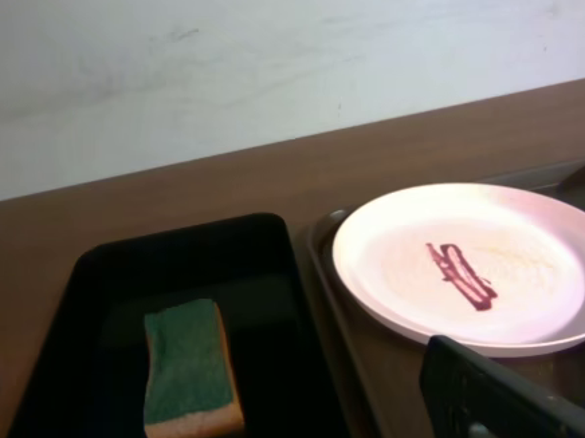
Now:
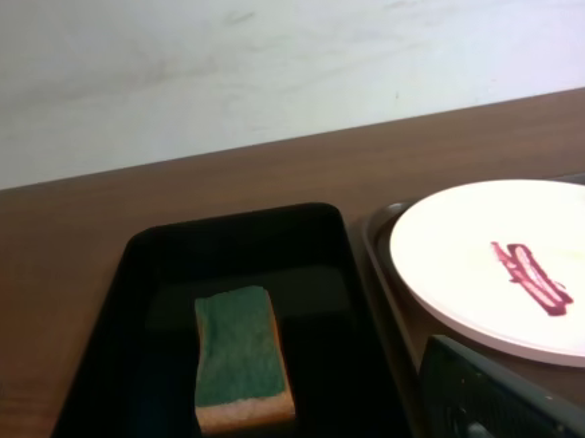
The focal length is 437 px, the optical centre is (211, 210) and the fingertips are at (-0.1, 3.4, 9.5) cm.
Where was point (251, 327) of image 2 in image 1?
[199, 340]
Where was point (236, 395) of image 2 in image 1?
[185, 409]
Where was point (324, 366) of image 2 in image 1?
[271, 374]
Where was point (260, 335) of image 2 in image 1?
[209, 347]
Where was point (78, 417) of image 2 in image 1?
out of view
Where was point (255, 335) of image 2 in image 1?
[204, 347]
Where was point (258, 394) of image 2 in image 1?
[206, 407]
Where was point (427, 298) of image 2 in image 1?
[368, 301]
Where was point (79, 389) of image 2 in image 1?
[25, 414]
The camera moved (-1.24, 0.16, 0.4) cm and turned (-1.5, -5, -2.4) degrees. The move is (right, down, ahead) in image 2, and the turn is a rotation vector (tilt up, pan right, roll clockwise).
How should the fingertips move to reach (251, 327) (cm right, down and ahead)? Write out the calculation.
Match in image 1: (199, 340)
Lens distortion: small
With the camera's turn undone = (199, 340) rotated by (1.5, 5, 2.4) degrees = (232, 328)
Shift in x = 232 - 251 = -19 px
Pixels from centre = 232 - 211 = 21 px
Depth = (focal length * move right - pixels from centre * move ahead) / shift = (437 * (-1.24) - 21 * 0.4) / (-19) = (-541.88 - 8.4) / (-19) = -550.28 / (-19) = 29.0 cm
Right of the camera = (x - centre x) * depth / focal length = (251 - 211) * 29.0 / 437 = 2.7 cm
Down from the camera = (y - centre y) * depth / focal length = (327 - 210) * 29.0 / 437 = 7.8 cm
Offset = (right, down, depth) - fingertips = (2.7, 7.8, 29.0) - (-0.1, 3.4, 9.5) = (2.8, 4.4, 19.5) cm
Between the fingers? no
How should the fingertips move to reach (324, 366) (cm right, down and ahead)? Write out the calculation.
Match in image 1: (271, 374)
Lens distortion: small
With the camera's turn undone = (271, 374) rotated by (1.5, 5, 2.4) degrees = (303, 367)
Shift in x = 303 - 324 = -21 px
Pixels from centre = 303 - 211 = 92 px
Depth = (focal length * move right - pixels from centre * move ahead) / shift = (437 * (-1.24) - 92 * 0.4) / (-21) = (-541.88 - 36.8) / (-21) = -578.68 / (-21) = 27.6 cm
Right of the camera ~ 7.2 cm
Down from the camera ~ 10.0 cm
Offset = (right, down, depth) - fingertips = (7.2, 10.0, 27.6) - (-0.1, 3.4, 9.5) = (7.3, 6.6, 18.1) cm
Between the fingers? no
